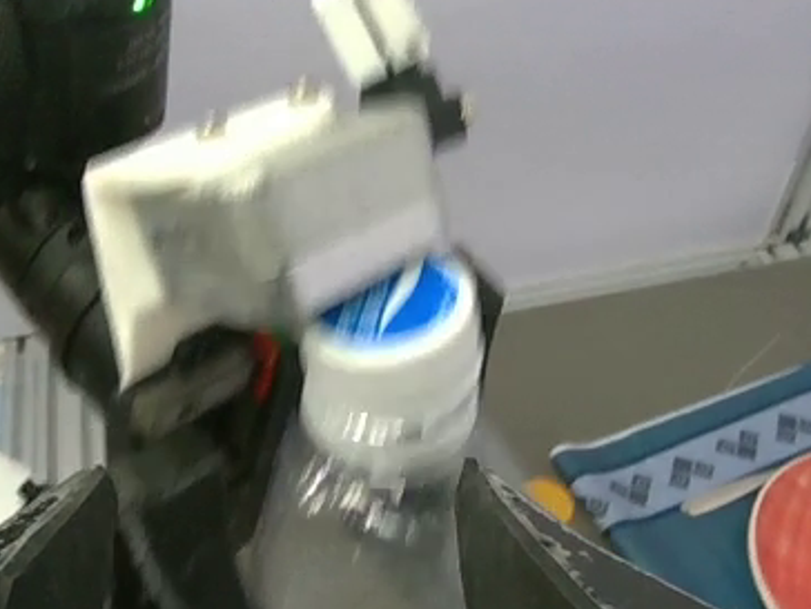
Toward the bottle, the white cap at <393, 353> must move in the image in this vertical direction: down.
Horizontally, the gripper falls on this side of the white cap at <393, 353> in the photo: left
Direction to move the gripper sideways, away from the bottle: left.
